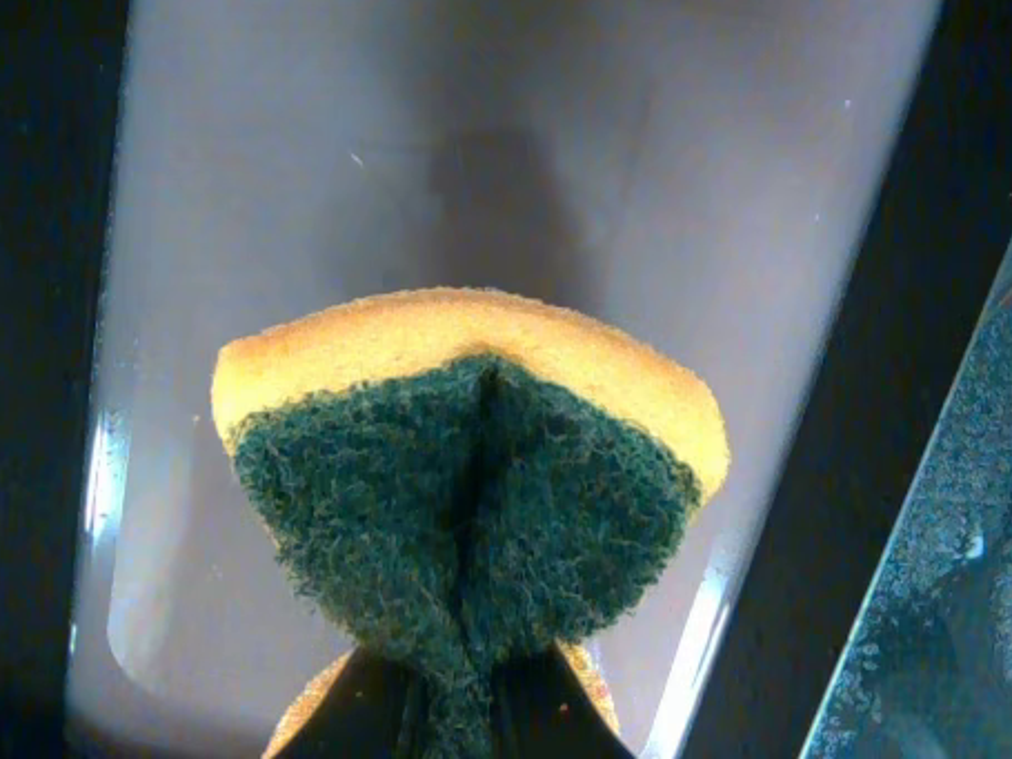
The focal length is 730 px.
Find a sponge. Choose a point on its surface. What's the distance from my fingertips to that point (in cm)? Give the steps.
Where the fingertips would meet: pixel (453, 615), depth ≈ 9.5 cm
Sponge: pixel (481, 455), depth ≈ 8.1 cm
Ahead = object depth - fingertip depth = 8.1 - 9.5 = -1.4 cm
Right of the fingertips ≈ 0.3 cm
Down from the fingertips ≈ -2.3 cm
Straight-line distance = √(ahead² + right² + down²) = √((-1.4)² + 0.3² + (-2.3)²) = 2.7 cm
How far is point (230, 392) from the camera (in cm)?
7.9
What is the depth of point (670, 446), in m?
0.079
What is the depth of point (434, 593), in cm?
7.7
